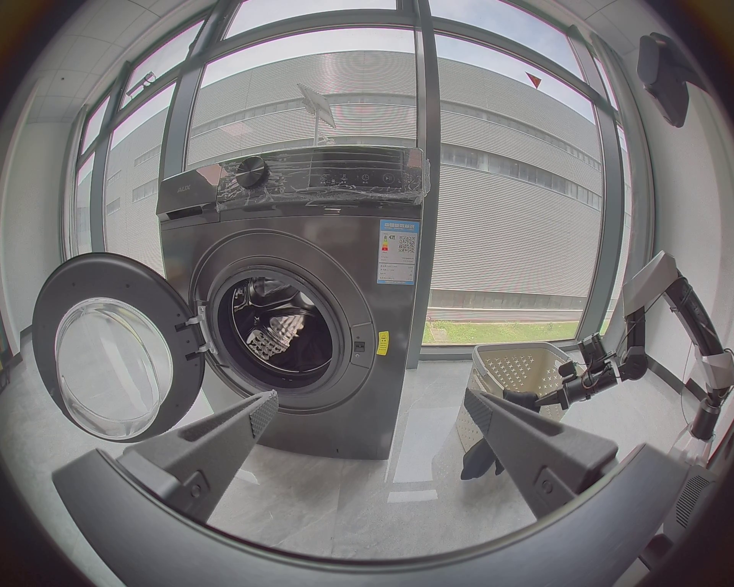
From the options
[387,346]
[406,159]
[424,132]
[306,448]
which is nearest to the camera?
[406,159]

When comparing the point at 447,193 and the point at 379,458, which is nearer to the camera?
the point at 379,458

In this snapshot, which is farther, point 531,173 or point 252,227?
point 531,173

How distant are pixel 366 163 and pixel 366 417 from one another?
555 mm

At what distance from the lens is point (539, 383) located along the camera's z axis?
23.39 inches

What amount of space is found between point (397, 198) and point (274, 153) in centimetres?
23.4

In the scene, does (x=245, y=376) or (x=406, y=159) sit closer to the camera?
(x=406, y=159)

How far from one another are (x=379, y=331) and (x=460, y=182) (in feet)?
2.858

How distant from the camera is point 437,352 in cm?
109.2

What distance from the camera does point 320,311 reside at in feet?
1.234

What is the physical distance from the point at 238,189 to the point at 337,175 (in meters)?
0.185

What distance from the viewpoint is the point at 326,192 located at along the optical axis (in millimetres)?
295

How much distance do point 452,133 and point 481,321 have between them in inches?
40.93

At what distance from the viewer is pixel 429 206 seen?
0.785m

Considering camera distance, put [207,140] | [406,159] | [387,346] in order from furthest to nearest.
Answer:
[207,140] > [387,346] > [406,159]

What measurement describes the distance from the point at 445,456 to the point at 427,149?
1189 mm

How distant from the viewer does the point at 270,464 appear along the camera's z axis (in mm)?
483

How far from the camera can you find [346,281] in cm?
35.3

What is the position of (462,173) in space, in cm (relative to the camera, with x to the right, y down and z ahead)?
(46.5, -57.9, 81.5)

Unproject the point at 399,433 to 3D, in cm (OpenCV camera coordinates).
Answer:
(12.4, 53.2, 64.9)

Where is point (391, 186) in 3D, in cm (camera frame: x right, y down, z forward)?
(4.0, -17.0, 29.1)

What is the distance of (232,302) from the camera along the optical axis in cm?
45.4

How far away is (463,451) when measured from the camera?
544 mm
